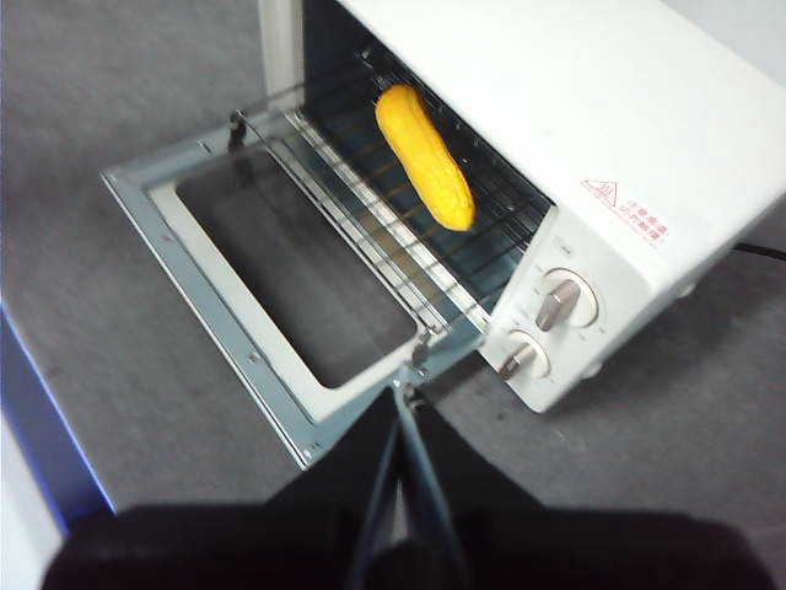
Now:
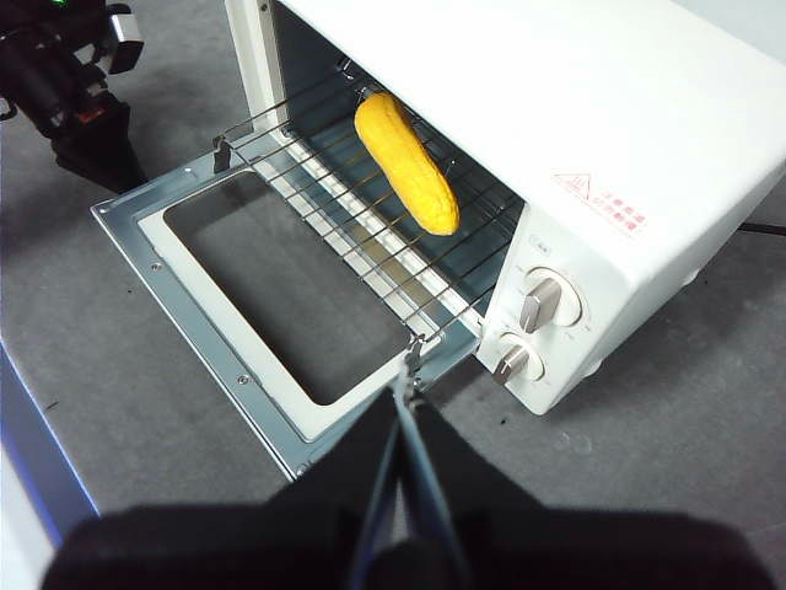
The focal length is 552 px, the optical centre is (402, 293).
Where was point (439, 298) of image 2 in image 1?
[447, 292]
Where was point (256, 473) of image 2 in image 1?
[260, 451]
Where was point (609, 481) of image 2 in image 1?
[598, 479]
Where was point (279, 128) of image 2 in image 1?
[294, 110]
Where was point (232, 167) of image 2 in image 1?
[247, 145]
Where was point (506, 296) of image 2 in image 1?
[520, 295]
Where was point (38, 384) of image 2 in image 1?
[39, 348]
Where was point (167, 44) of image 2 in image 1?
[178, 12]
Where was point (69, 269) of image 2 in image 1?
[74, 235]
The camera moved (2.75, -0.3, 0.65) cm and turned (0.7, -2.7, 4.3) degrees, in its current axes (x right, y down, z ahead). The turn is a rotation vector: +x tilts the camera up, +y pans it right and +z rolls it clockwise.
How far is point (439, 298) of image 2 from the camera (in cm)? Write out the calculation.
In image 1: (447, 292)
Lens distortion: small
Corrected for the turn = (447, 292) rotated by (-0.7, 2.7, -4.3) degrees = (473, 294)
Disparity in x = 473 - 439 = 34 px
Pixels from centre = 473 - 402 = 71 px
Depth = (focal length * move right - pixels from centre * move ahead) / disparity = (552 * 2.75 - 71 * 0.65) / 34 = (1518 - 46.15) / 34 = 1471.85 / 34 = 43.3 cm
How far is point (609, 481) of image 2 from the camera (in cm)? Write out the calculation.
In image 1: (598, 479)
Lens distortion: small
Corrected for the turn = (598, 479) rotated by (-0.7, 2.7, -4.3) degrees = (643, 474)
Disparity in x = 643 - 609 = 34 px
Pixels from centre = 643 - 402 = 241 px
Depth = (focal length * move right - pixels from centre * move ahead) / disparity = (552 * 2.75 - 241 * 0.65) / 34 = (1518 - 156.65) / 34 = 1361.35 / 34 = 40.0 cm
